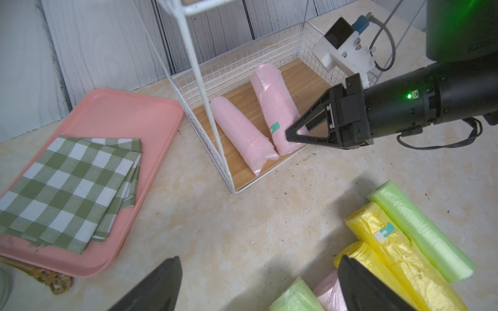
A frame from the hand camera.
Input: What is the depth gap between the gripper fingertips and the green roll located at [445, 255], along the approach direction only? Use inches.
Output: 3.2 in
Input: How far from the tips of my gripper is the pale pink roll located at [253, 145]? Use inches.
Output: 7.2 in
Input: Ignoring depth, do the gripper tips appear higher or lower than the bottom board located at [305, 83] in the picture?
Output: lower
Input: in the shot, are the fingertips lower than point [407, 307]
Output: no
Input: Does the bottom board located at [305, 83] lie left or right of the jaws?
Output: right
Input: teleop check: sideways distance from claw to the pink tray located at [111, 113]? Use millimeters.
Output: left by 287 mm
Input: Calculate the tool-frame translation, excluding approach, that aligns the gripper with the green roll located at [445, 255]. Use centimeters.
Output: right by 23.2 cm; down by 10.0 cm
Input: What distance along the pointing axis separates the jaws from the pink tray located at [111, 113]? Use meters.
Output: 0.292 m
